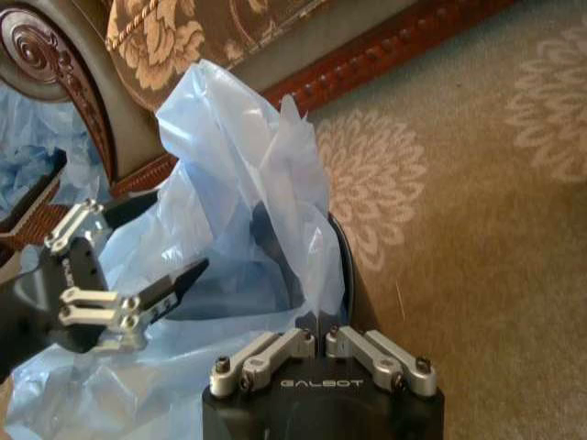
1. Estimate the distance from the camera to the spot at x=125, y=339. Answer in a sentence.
The depth of the spot at x=125, y=339 is 23.0 cm.
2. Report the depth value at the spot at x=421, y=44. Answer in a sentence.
The spot at x=421, y=44 appears at a camera distance of 67.3 cm.
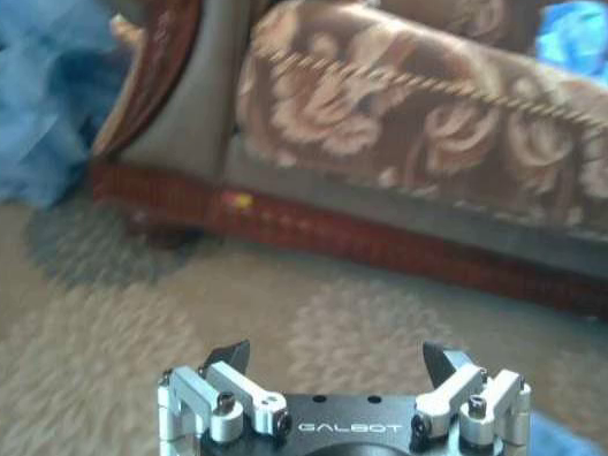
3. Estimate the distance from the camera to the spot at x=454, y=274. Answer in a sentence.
The depth of the spot at x=454, y=274 is 87.7 cm.
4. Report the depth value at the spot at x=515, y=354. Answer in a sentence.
The spot at x=515, y=354 appears at a camera distance of 89.7 cm.
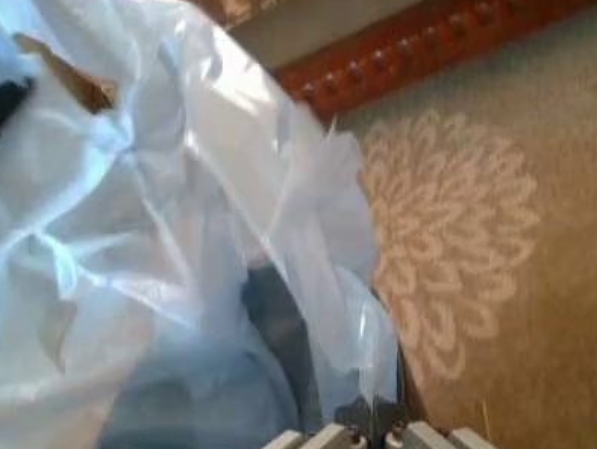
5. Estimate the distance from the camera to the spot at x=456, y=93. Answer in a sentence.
The depth of the spot at x=456, y=93 is 82.8 cm.
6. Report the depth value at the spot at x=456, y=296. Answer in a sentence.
The spot at x=456, y=296 appears at a camera distance of 59.9 cm.
